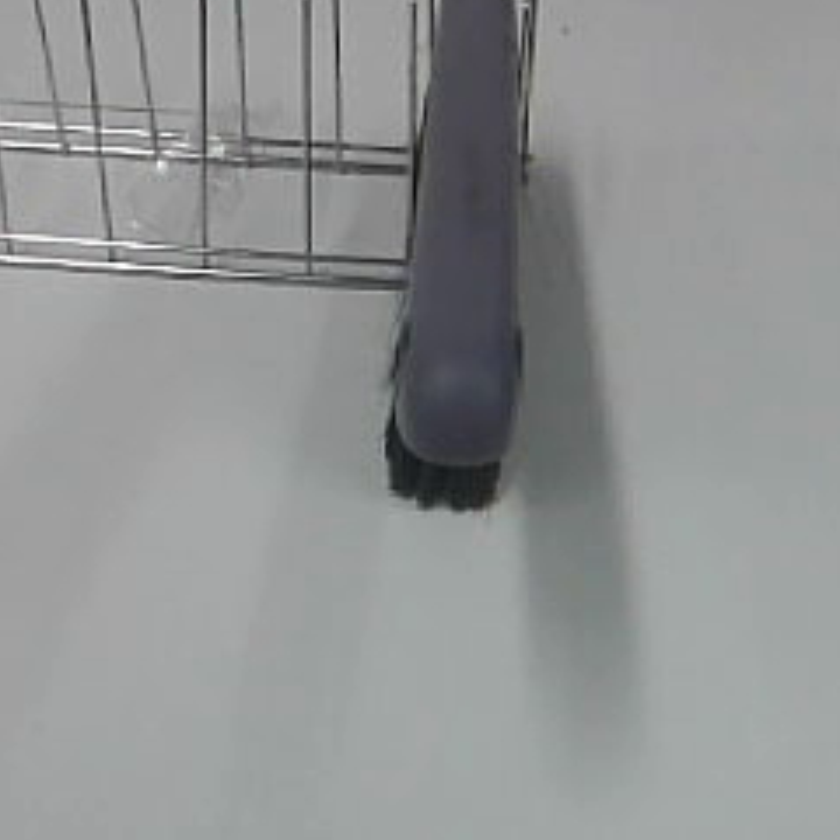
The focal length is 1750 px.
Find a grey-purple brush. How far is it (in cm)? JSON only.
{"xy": [463, 218], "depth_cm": 46.5}
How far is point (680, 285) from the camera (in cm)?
65.5
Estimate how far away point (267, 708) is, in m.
0.49
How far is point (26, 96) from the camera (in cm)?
73.4
